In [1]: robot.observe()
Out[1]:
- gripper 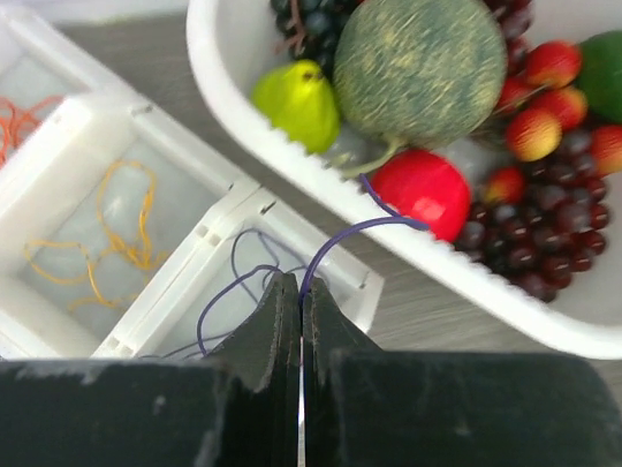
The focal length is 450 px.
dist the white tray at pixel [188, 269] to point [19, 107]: 22.1 centimeters
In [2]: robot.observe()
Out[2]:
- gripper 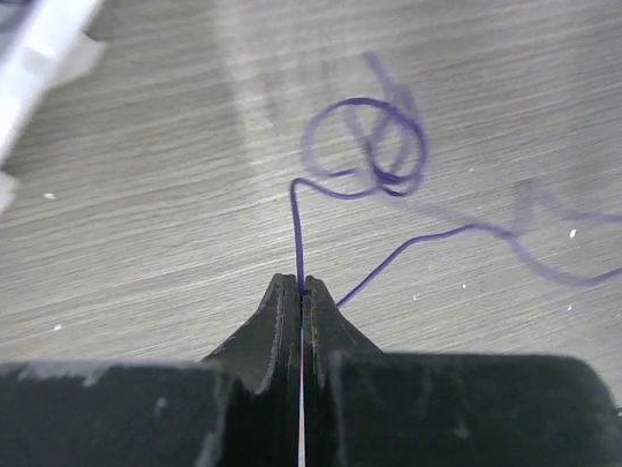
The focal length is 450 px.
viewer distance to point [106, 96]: 19.6 centimeters
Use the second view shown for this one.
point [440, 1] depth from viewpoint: 21.4 centimeters
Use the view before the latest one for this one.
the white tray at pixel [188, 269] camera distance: 28.9 centimeters
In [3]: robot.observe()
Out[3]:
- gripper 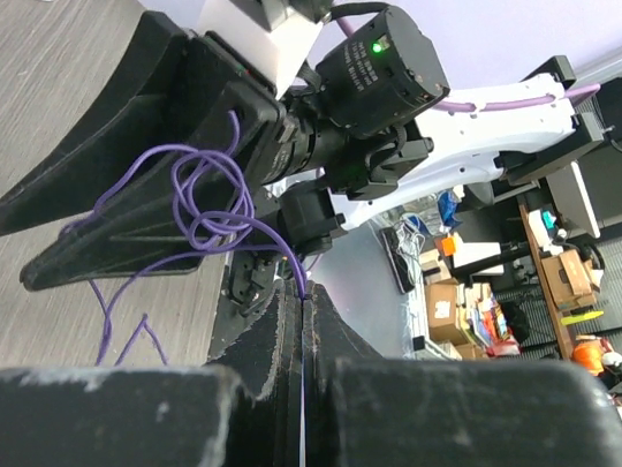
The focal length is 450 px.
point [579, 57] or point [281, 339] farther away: Point [579, 57]
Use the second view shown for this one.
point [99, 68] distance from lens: 19.1 centimeters
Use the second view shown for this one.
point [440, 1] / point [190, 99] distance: 12.7 centimeters
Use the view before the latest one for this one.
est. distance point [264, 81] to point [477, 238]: 15.9 centimeters
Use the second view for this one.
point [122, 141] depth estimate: 20.5 centimeters
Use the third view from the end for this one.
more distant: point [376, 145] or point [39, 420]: Point [376, 145]
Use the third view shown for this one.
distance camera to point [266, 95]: 19.4 centimeters
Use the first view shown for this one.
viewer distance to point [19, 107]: 36.8 centimeters
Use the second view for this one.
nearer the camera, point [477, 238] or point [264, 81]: Point [264, 81]
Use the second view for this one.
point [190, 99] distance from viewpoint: 20.5 centimeters
